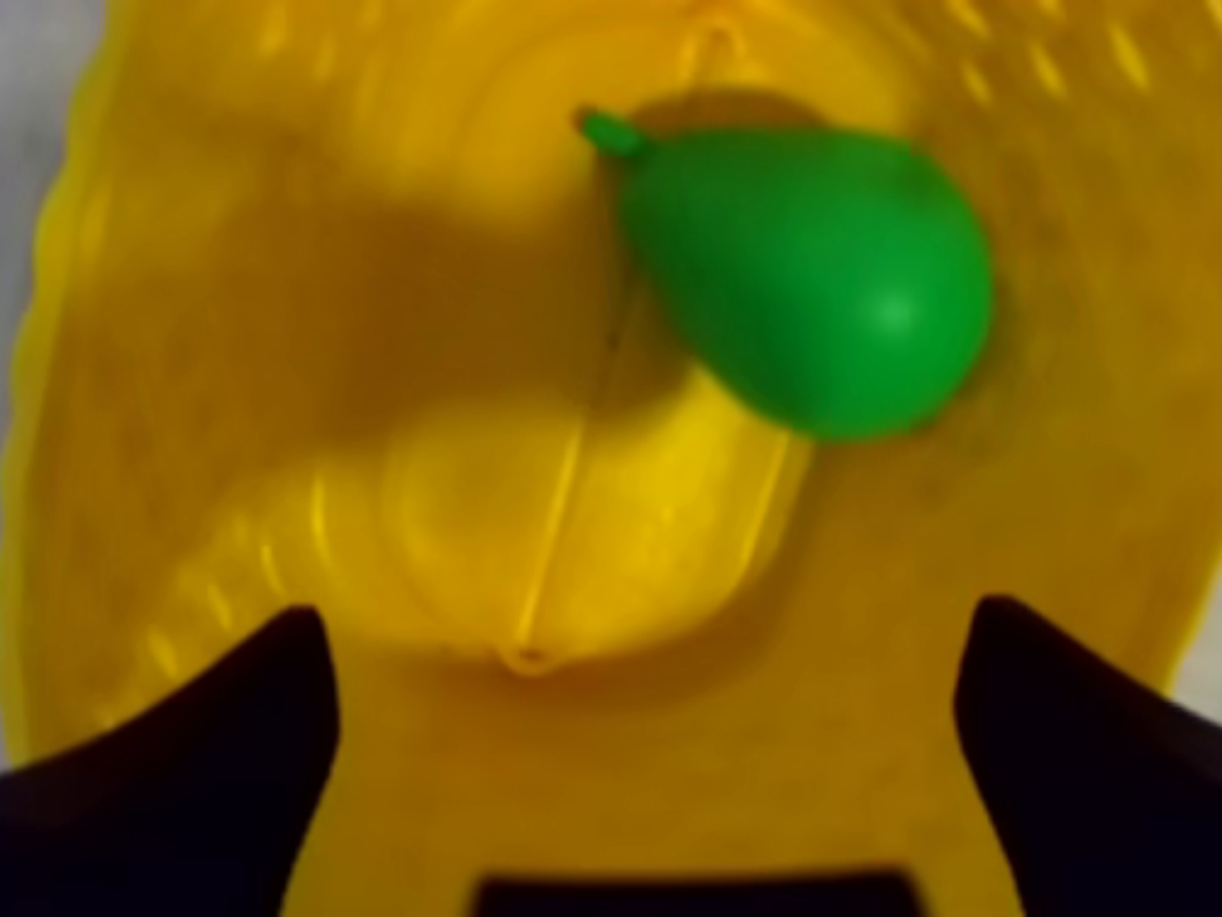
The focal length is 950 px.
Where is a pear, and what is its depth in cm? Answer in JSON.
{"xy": [803, 232], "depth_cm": 16.2}
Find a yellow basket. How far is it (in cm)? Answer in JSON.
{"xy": [371, 415], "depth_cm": 21.7}
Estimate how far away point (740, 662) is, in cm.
24.5
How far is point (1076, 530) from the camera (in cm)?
17.4
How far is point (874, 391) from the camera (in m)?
0.17
